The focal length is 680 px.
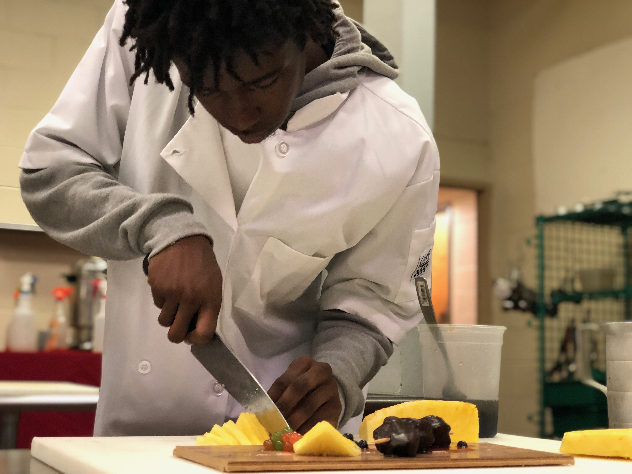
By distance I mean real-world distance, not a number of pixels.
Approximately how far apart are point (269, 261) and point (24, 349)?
90.2 inches

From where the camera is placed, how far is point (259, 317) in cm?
107

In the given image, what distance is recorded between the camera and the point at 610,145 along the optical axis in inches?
149

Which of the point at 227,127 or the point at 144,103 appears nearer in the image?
the point at 227,127

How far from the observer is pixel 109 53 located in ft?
3.36

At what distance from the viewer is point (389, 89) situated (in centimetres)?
109

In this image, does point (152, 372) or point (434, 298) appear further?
point (434, 298)

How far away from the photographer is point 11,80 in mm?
2959

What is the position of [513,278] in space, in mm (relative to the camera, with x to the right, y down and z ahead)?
(1114, 235, 3848)

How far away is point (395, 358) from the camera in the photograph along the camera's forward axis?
4.20ft

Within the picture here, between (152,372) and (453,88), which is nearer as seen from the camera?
(152,372)

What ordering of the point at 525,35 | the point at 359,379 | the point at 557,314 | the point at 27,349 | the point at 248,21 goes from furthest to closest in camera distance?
1. the point at 525,35
2. the point at 557,314
3. the point at 27,349
4. the point at 359,379
5. the point at 248,21

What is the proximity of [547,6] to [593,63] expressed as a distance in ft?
2.03

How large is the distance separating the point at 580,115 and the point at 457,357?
336 centimetres

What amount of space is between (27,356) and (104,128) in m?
1.95

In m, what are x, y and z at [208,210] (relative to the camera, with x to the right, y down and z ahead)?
(-0.17, -0.04, 1.05)

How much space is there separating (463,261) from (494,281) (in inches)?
23.2

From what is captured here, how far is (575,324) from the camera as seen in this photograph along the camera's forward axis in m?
3.69

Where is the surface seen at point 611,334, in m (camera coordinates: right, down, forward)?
(0.44, 0.14, 1.02)

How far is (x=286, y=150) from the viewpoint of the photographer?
0.99 m

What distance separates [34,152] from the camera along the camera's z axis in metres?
0.96

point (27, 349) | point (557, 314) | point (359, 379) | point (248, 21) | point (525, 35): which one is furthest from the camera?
point (525, 35)

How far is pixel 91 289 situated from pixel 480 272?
8.24 feet
